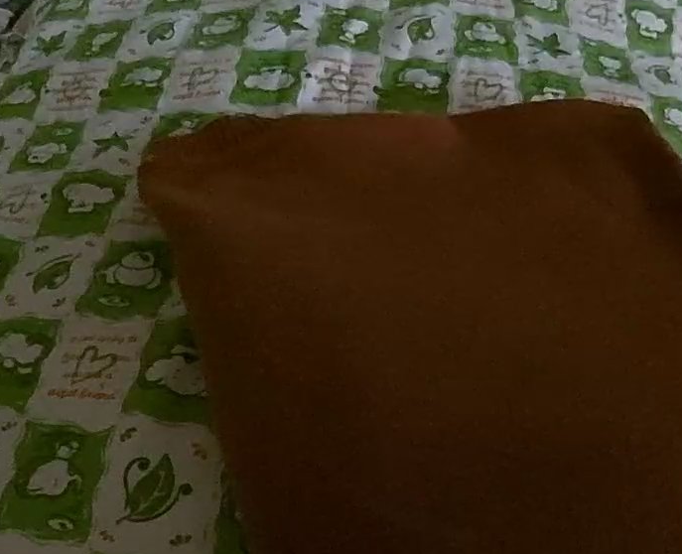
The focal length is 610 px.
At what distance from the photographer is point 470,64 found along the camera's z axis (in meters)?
0.35

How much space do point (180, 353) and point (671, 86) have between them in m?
0.35

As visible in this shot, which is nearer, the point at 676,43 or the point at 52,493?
the point at 52,493

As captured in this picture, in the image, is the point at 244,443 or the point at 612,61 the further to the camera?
the point at 612,61

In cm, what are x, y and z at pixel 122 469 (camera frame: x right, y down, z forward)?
(-7.6, 6.5, 19.5)

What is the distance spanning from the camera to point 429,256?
0.22 metres

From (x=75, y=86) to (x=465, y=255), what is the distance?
26.8 centimetres

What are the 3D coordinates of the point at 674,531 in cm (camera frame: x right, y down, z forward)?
(9.8, 6.6, 14.7)

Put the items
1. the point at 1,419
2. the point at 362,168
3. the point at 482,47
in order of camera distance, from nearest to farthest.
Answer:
the point at 1,419 < the point at 362,168 < the point at 482,47

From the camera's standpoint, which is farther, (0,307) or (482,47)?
(482,47)

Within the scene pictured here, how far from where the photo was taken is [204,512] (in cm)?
18.5

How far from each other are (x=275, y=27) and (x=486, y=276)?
233 millimetres

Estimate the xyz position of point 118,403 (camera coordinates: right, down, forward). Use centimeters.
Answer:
(-8.2, 4.5, 21.4)

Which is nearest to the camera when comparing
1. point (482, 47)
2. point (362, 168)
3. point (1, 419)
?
point (1, 419)

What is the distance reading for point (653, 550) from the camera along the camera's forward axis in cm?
14.4

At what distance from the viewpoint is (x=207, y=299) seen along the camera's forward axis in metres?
0.21

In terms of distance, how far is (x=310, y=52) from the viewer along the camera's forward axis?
0.35m

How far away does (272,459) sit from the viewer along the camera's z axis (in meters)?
0.17

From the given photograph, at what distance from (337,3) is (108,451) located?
307 mm

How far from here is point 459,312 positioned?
20.2 centimetres

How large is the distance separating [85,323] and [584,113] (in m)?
0.25

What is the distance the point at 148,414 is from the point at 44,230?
0.13m

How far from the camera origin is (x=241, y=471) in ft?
0.57
